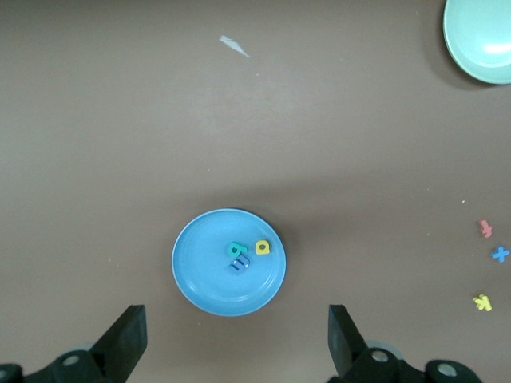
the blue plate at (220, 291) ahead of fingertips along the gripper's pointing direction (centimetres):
39
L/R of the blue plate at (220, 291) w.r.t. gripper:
left
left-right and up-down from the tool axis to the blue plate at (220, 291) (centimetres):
left: 6; down: 15
